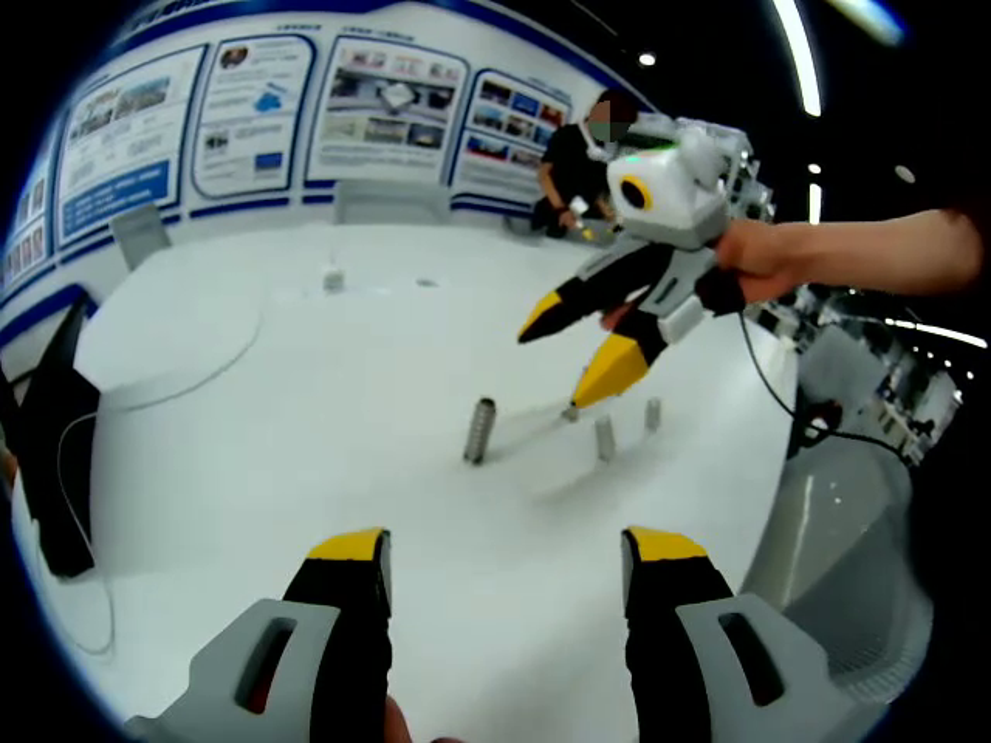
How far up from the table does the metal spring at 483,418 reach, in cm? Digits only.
5.6
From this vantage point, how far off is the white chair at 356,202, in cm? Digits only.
87.2
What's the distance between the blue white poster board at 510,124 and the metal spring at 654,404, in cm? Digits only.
252.5
